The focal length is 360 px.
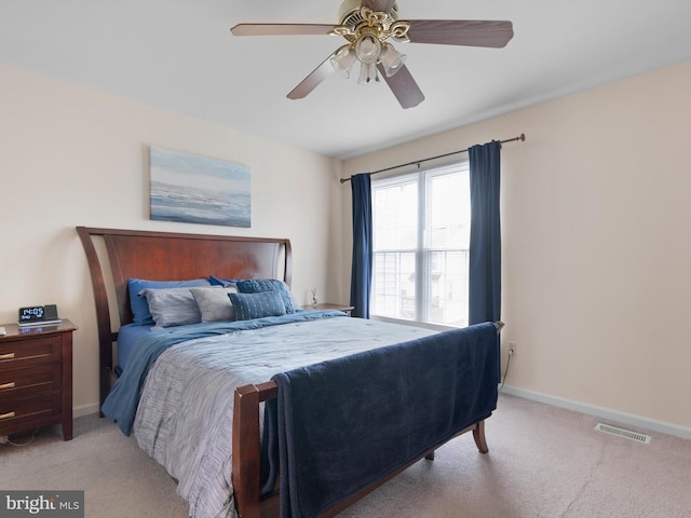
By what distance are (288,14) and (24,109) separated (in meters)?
2.16

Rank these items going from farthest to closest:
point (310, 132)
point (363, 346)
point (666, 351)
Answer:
point (310, 132)
point (666, 351)
point (363, 346)

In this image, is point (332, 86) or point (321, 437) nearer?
point (321, 437)

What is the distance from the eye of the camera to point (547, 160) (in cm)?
316

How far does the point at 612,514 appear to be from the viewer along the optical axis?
5.78 feet

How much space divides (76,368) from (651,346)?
442cm

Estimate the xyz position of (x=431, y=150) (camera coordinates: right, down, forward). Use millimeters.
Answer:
(948, -1198, 3984)

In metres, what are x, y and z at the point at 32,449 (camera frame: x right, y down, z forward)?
(-2.03, 1.24, 2.34)

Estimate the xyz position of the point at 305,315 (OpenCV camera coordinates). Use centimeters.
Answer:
(-36, 50, 320)

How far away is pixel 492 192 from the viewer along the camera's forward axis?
3369mm

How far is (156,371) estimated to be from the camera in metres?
2.12

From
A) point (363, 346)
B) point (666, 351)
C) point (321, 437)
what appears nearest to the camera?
point (321, 437)

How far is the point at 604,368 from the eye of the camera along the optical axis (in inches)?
113

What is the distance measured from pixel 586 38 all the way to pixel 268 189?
10.3 feet

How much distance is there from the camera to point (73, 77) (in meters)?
2.76

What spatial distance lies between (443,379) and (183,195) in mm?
2855

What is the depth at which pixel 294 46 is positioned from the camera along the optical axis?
2.37m

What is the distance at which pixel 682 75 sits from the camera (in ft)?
8.39

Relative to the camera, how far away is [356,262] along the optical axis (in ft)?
14.9

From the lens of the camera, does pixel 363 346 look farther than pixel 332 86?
No

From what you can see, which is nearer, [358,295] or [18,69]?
[18,69]

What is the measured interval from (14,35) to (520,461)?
4.11 m

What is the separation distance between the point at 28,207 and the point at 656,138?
15.3 feet
